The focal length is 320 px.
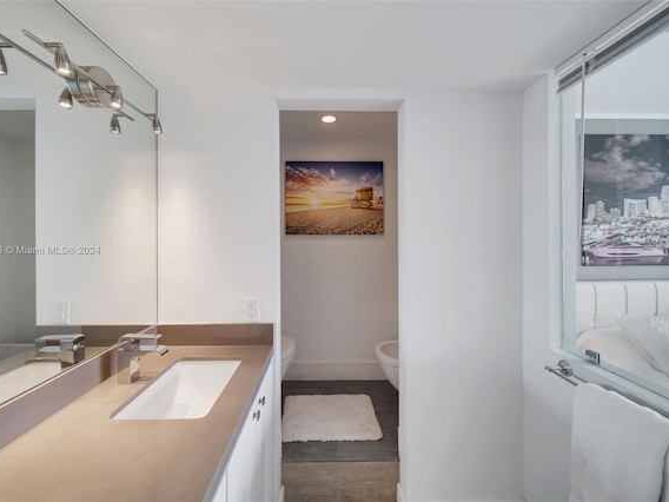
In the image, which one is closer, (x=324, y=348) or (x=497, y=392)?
(x=497, y=392)

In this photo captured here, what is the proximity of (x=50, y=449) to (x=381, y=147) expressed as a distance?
123 inches

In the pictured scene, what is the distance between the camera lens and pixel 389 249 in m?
3.25

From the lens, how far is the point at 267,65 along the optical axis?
4.83 feet

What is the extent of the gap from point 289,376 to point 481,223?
2408 millimetres

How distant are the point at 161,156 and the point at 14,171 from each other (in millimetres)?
821

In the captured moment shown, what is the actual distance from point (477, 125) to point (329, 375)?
2.59 meters

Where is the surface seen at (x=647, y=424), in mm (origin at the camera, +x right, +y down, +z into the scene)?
(973, 542, 1014)

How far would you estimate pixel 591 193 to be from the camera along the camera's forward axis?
1.43 m

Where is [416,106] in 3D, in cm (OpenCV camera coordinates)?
(45, -79, 176)

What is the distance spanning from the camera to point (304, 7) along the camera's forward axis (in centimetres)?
110

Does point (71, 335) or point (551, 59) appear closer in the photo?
point (71, 335)

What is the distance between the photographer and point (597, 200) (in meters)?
1.40

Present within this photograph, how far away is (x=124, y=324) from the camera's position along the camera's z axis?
1.43m

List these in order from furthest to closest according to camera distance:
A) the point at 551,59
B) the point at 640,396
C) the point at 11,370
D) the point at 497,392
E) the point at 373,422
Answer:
the point at 373,422, the point at 497,392, the point at 551,59, the point at 640,396, the point at 11,370

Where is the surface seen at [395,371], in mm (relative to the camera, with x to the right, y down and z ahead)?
(467, 936, 2468)

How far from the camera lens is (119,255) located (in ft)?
4.77

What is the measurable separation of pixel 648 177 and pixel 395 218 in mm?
2113

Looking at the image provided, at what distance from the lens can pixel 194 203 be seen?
1.71 m

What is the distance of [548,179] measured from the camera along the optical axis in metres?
1.59

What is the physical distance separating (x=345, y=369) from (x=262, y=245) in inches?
79.7

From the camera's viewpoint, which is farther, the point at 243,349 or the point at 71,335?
the point at 243,349

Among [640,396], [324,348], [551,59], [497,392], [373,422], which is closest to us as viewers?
[640,396]
